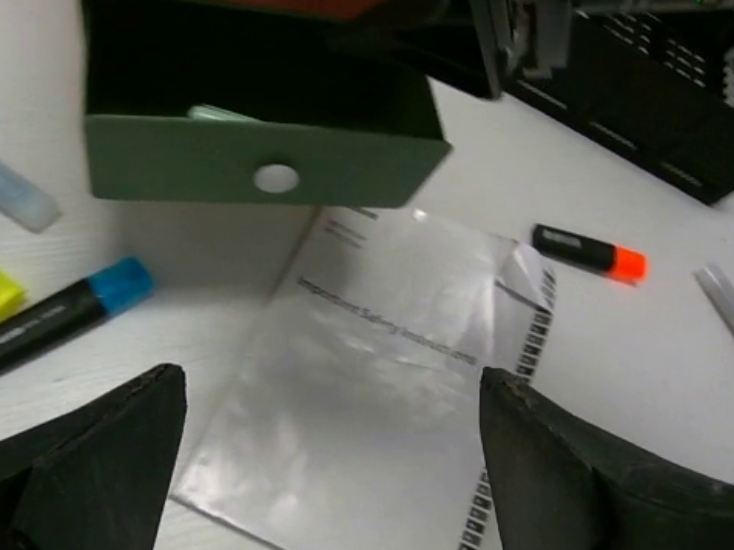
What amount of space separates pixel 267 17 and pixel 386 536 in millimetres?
304

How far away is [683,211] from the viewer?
1.986ft

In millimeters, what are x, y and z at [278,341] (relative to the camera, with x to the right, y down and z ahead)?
(-58, 43, 390)

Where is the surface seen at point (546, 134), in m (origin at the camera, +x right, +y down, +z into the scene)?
(0.170, -0.132, 0.586)

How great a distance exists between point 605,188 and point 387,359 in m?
0.306

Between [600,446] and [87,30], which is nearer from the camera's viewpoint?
[600,446]

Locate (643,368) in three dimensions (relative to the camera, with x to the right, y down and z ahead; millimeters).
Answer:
(225, 77, 493)

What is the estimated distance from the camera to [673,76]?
53.0 cm

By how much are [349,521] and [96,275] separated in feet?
0.690

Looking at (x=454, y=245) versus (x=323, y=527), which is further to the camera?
(x=454, y=245)

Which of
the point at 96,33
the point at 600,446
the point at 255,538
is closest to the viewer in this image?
the point at 600,446

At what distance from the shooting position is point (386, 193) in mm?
358

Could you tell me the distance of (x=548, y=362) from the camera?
0.463 meters

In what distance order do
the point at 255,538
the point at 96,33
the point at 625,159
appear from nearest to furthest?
the point at 96,33, the point at 255,538, the point at 625,159

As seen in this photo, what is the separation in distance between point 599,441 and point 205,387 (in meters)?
0.304

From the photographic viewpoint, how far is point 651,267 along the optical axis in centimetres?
55.2

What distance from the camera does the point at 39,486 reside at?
0.259 ft

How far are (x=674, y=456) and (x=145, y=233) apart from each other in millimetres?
424

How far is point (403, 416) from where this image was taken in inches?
15.33

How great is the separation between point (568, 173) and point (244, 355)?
1.170 feet

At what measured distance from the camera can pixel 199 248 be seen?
405 millimetres

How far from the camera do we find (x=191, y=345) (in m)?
0.372
